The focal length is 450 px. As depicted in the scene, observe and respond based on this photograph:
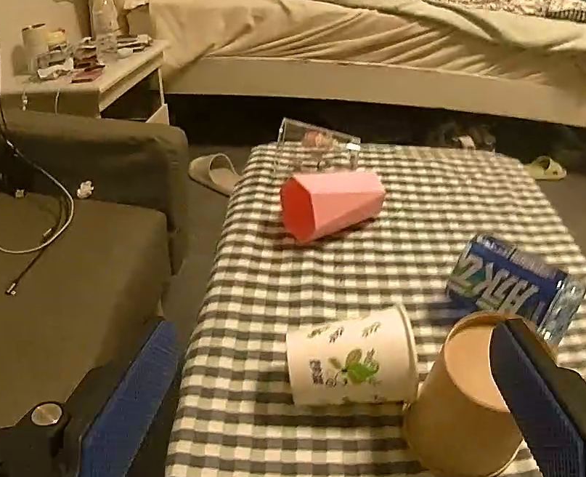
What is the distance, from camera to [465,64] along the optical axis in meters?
1.359

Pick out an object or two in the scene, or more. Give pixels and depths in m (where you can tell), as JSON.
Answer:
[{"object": "pink cup", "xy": [331, 205], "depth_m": 0.429}, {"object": "bed", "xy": [385, 31], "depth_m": 1.341}, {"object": "blue-labelled water bottle", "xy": [516, 289]}, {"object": "brown paper cup", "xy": [462, 413], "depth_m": 0.224}, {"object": "white printed paper cup", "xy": [353, 355], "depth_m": 0.275}, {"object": "clear box", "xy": [318, 144]}]

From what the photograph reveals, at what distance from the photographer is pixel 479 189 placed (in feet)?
1.761

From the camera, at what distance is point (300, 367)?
27.8 cm

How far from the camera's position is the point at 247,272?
0.417m

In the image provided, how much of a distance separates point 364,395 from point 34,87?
1161 mm

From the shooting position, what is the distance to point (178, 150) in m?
0.840

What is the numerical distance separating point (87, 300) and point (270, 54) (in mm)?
1083

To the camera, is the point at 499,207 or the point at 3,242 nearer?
the point at 499,207

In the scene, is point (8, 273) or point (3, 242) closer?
point (8, 273)

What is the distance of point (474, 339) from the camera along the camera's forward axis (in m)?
0.255

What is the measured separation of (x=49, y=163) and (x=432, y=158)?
786 millimetres

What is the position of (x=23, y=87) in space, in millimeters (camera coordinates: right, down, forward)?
(-753, -392, 1019)

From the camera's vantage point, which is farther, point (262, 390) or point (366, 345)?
point (262, 390)

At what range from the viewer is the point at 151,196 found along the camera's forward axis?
2.877ft

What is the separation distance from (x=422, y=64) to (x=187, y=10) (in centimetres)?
84.2

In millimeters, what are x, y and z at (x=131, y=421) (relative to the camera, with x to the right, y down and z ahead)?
(-35, 40, 87)

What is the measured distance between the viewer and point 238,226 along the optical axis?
0.469 meters
